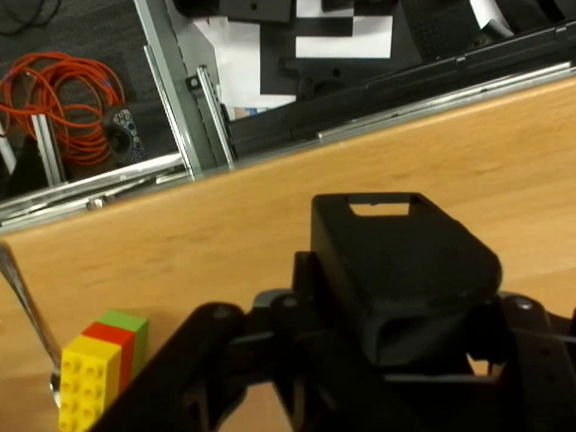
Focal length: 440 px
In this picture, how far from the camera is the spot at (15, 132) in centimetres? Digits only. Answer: 132.6
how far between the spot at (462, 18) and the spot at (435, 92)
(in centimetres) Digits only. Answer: 8.9
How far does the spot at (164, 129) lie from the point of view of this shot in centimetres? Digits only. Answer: 123.2
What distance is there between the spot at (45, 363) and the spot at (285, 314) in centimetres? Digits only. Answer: 33.1
